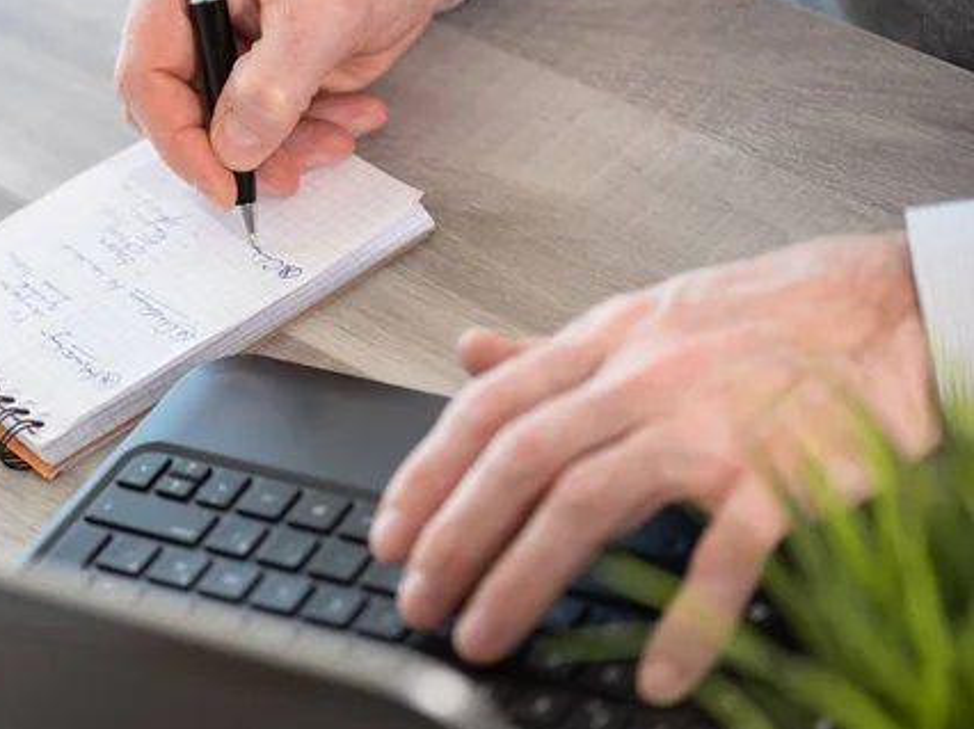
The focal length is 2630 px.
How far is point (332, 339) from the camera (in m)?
0.728
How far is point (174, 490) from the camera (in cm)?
65.7
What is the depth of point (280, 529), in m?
0.639
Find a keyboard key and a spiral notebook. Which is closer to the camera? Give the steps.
Keyboard key: pixel (152, 517), depth ≈ 65.1 cm
Spiral notebook: pixel (124, 298), depth ≈ 73.9 cm
Comparison: 65.1 < 73.9
Answer: keyboard key
